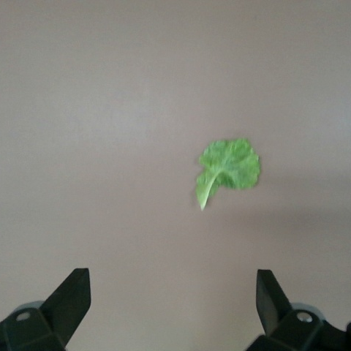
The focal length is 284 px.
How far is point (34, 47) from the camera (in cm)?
62.8
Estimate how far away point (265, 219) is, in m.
0.637
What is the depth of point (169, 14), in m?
0.599
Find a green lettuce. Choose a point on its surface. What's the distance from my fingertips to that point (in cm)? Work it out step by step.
Where the fingertips would meet: pixel (173, 286), depth: about 16.4 cm
Green lettuce: pixel (226, 168), depth: about 61.7 cm
Ahead = object depth - fingertip depth = 61.7 - 16.4 = 45.3 cm
Right of the fingertips: about 8.9 cm
Down from the fingertips: about -8.4 cm
Distance = sqrt(ahead^2 + right^2 + down^2) = sqrt(45.3^2 + 8.9^2 + (-8.4)^2) = 46.9 cm
